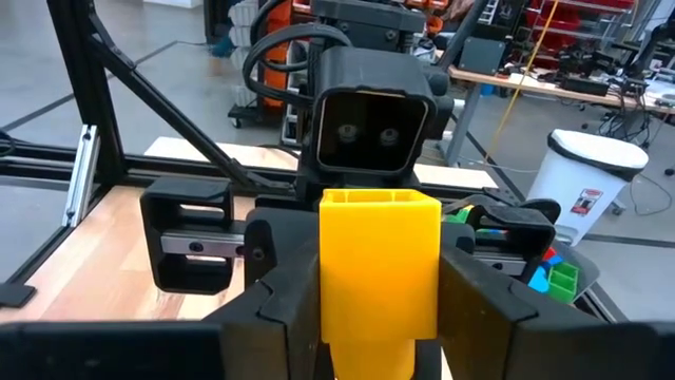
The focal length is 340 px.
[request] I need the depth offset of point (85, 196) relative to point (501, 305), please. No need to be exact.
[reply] 43 centimetres
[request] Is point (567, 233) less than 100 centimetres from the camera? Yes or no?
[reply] no
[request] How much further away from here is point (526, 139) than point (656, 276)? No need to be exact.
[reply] 128 centimetres
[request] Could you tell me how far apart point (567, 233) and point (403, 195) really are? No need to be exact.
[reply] 234 centimetres
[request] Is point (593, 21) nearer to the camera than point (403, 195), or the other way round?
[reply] point (403, 195)
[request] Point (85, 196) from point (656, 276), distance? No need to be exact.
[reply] 271 centimetres
